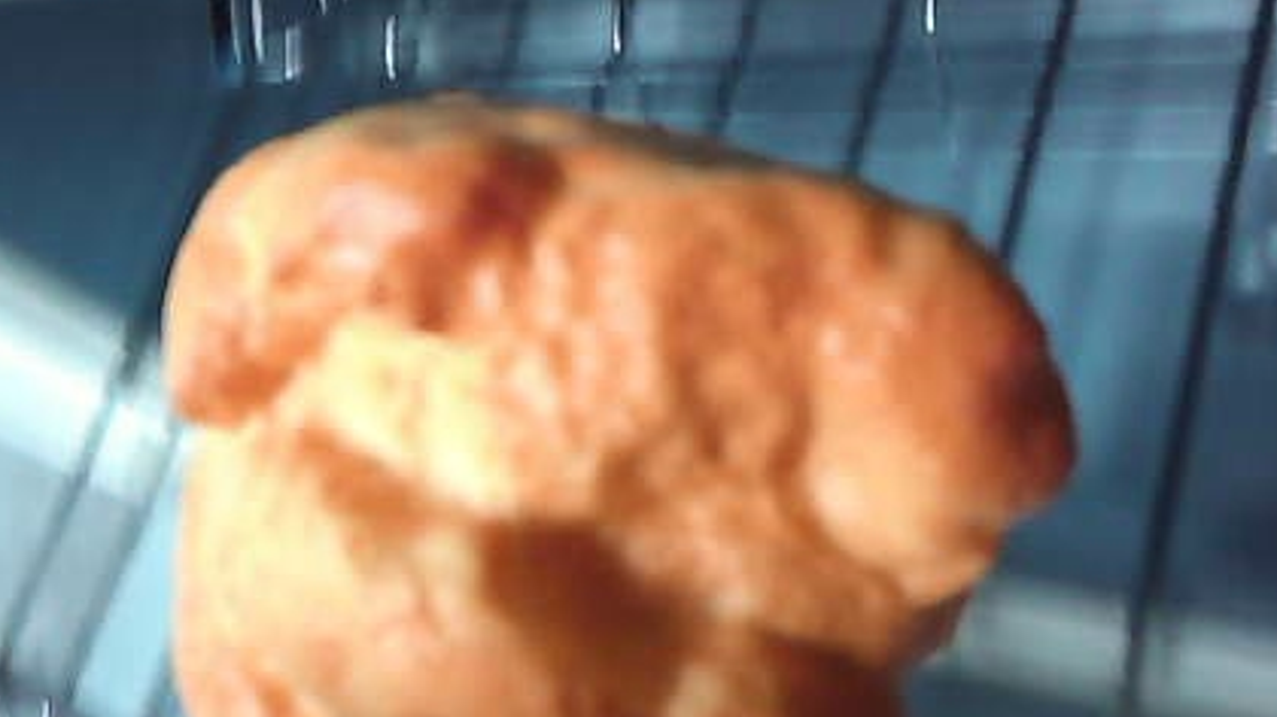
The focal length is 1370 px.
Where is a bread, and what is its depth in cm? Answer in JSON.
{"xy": [591, 475], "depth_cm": 7.0}
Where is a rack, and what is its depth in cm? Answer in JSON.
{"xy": [1229, 171], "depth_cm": 20.4}
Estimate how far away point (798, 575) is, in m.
0.073
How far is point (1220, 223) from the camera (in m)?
0.202
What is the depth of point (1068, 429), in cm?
7.6
